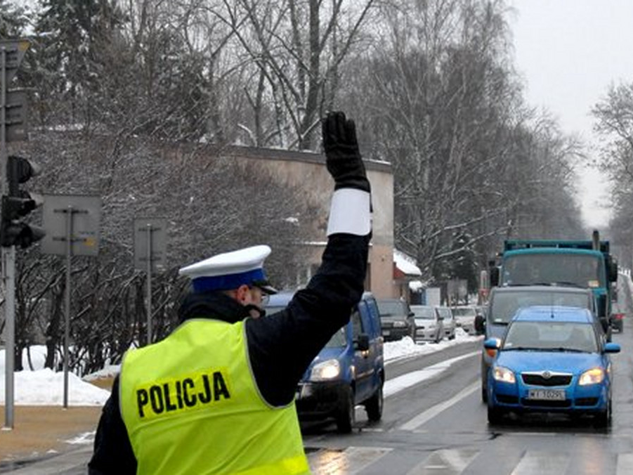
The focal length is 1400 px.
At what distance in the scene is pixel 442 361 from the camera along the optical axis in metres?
37.5

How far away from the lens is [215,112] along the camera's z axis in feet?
132

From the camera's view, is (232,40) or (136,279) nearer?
(136,279)

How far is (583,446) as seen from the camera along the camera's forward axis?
1629 centimetres

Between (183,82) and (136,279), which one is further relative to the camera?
(183,82)

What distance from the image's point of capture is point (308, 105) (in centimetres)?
5848

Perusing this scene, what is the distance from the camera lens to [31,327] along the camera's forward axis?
27910 mm

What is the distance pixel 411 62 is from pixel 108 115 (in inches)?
1476

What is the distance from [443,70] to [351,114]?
631cm

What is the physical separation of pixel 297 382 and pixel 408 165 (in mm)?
64998

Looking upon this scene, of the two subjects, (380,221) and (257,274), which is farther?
(380,221)

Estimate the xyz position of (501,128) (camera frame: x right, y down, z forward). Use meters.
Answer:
(9.64, -5.68, 72.58)

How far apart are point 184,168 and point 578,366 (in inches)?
499

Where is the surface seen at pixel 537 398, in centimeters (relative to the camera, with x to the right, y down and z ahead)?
(293, 214, 1848)

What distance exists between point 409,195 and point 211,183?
1501 inches

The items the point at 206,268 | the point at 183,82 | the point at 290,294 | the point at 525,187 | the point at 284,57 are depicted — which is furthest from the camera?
the point at 525,187

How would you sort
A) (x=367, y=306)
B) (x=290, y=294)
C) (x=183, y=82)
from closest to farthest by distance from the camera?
(x=290, y=294)
(x=367, y=306)
(x=183, y=82)

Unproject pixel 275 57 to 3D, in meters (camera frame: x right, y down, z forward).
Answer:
(-1.69, -7.46, 58.15)

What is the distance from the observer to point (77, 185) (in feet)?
79.2

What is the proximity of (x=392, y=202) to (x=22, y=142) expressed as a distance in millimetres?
41683

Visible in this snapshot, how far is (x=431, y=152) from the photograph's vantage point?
2628 inches

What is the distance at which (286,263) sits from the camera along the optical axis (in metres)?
38.1

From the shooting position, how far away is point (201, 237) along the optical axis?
28763 millimetres
